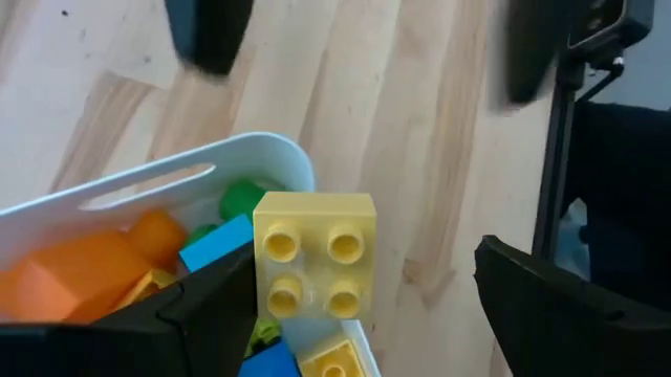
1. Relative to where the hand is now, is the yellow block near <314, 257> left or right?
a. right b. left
b. left
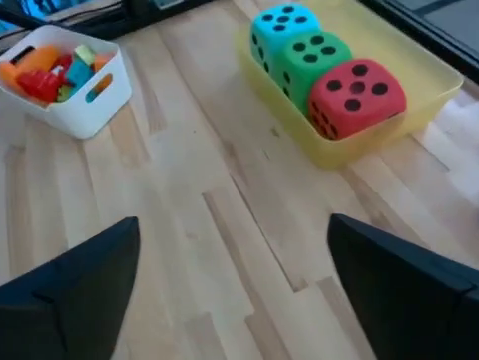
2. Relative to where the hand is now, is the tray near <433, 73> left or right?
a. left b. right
b. right
